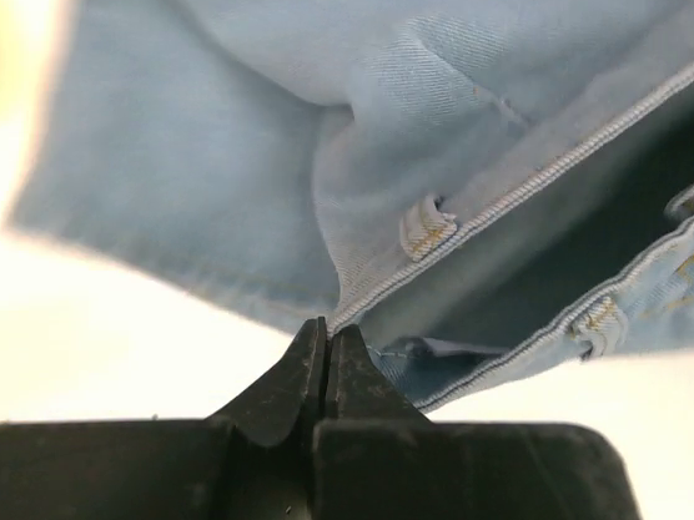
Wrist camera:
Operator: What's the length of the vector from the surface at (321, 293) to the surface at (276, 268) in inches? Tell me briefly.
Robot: Roughly 1.0 inches in a straight line.
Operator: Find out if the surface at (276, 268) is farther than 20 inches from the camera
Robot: Nope.
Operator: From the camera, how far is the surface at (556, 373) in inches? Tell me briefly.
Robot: 10.2 inches or so.
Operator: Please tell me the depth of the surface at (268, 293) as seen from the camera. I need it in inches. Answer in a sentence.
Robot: It's about 9.4 inches away.
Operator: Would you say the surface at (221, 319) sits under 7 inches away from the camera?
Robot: Nope.
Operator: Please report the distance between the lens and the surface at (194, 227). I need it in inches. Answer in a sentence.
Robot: I'd estimate 9.3 inches.
